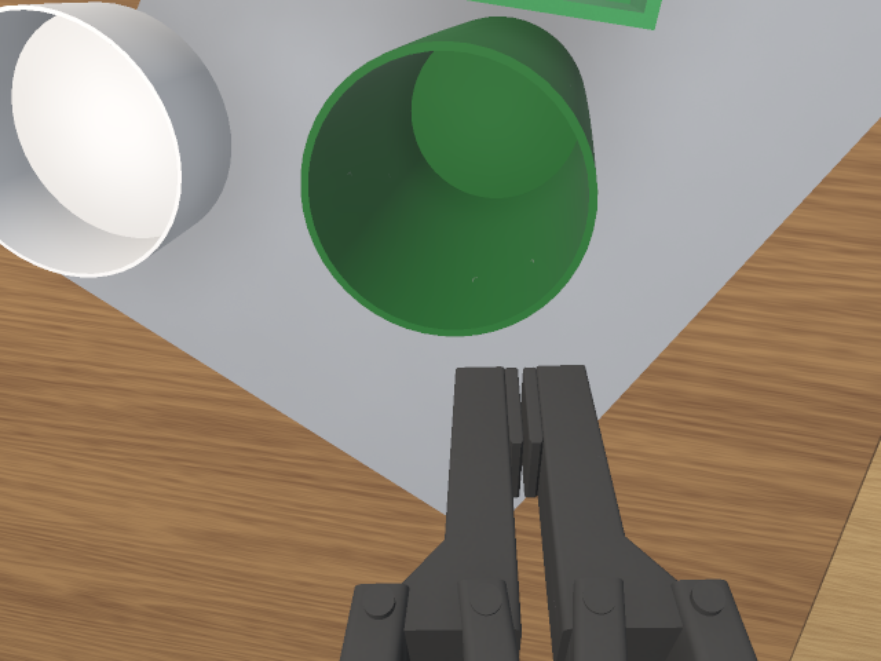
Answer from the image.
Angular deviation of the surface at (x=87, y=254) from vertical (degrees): 1
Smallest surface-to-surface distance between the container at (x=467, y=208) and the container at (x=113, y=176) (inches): 3.0
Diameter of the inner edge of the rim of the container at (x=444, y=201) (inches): 2.7
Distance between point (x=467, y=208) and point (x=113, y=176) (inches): 6.5
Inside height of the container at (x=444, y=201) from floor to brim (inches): 5.0
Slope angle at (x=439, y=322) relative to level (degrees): 88
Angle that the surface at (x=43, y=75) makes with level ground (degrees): 0
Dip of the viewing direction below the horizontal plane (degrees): 63
